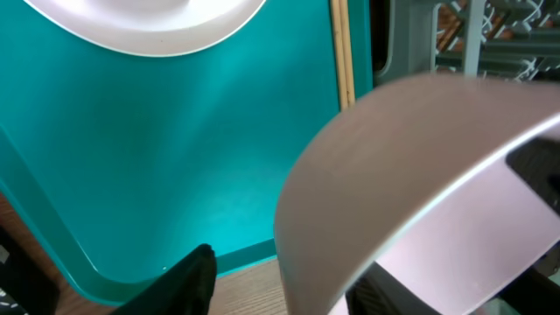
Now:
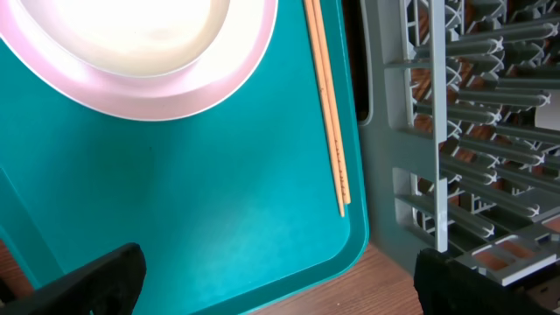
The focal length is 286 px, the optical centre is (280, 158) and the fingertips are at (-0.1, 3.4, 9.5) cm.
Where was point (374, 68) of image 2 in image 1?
[398, 6]
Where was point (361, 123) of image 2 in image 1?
[377, 73]
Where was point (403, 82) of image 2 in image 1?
[430, 21]
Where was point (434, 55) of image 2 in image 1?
out of view
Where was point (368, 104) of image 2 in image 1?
[386, 51]
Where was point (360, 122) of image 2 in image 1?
[375, 71]
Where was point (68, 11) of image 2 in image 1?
out of view
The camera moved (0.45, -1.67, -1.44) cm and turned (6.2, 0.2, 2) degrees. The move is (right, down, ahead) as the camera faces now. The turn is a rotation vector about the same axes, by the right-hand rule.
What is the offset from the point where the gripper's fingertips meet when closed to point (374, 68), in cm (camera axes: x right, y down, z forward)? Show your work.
In image 1: (398, 6)
Lens distortion: small
Corrected for the turn = (398, 6) rotated by (-6.2, -0.2, -2) degrees = (386, 40)
Shift in y = 40 - 68 = -28 px
Pixels from centre = 40 - 158 = -118 px
Depth = (focal length * move down - pixels from centre * move ahead) / shift = (286 * (-1.67) - (-118) * (-1.44)) / (-28) = (-477.62 - 169.92) / (-28) = -647.54 / (-28) = 23.1 cm
Right of the camera = (x - centre x) * depth / focal length = (374 - 280) * 23.1 / 286 = 7.6 cm
Down from the camera = (y - centre y) * depth / focal length = (68 - 158) * 23.1 / 286 = -7.3 cm
From the fingertips = (right, down, depth) - fingertips = (7.6, -7.3, 23.1) - (-0.1, 3.4, 9.5) = (7.7, -10.7, 13.6) cm
If I closed now, would that point be between the fingertips? no
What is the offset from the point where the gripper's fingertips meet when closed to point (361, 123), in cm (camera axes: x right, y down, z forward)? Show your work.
In image 1: (377, 73)
Lens distortion: small
Corrected for the turn = (377, 73) rotated by (-6.2, -0.2, -2) degrees = (371, 103)
Shift in y = 103 - 123 = -20 px
Pixels from centre = 103 - 158 = -55 px
Depth = (focal length * move down - pixels from centre * move ahead) / shift = (286 * (-1.67) - (-55) * (-1.44)) / (-20) = (-477.62 - 79.2) / (-20) = -556.82 / (-20) = 27.8 cm
Right of the camera = (x - centre x) * depth / focal length = (361 - 280) * 27.8 / 286 = 7.9 cm
Down from the camera = (y - centre y) * depth / focal length = (123 - 158) * 27.8 / 286 = -3.4 cm
From the fingertips = (right, down, depth) - fingertips = (7.9, -3.4, 27.8) - (-0.1, 3.4, 9.5) = (8.0, -6.8, 18.3) cm
If I closed now, would that point be between the fingertips? no
